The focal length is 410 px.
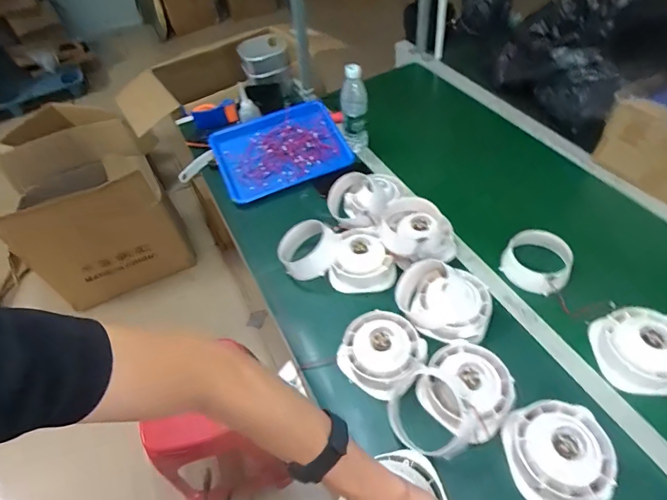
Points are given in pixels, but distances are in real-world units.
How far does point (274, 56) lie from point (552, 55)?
753 millimetres

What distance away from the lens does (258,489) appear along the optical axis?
1.27 metres

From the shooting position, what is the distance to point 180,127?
53.70 inches

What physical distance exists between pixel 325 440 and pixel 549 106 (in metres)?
1.04

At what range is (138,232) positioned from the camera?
159.8cm

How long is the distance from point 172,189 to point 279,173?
121.4cm

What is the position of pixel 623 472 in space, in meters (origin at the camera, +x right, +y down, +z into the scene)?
(0.425, 0.326, 0.598)

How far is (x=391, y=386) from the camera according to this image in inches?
26.78

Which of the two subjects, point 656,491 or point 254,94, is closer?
point 656,491

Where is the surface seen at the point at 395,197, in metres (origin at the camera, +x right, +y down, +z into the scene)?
(0.136, -0.116, 0.904)

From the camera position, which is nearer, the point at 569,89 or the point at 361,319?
the point at 361,319

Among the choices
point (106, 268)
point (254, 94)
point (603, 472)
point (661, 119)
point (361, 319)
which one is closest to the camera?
point (603, 472)

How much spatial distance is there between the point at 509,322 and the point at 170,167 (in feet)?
7.47

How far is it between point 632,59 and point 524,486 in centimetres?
102.8

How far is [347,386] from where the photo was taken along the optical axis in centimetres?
71.5

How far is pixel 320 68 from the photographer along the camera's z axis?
1.36 meters

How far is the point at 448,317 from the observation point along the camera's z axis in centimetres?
71.6

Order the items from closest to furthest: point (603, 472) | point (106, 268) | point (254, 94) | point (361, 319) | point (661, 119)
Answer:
point (603, 472) < point (361, 319) < point (661, 119) < point (254, 94) < point (106, 268)

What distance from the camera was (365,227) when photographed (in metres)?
0.89

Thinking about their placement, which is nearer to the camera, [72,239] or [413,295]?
[413,295]

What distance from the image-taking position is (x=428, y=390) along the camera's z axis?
662 millimetres

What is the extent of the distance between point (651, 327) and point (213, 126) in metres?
1.25

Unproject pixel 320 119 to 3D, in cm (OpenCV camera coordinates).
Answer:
(-3.6, -35.2, 110.2)
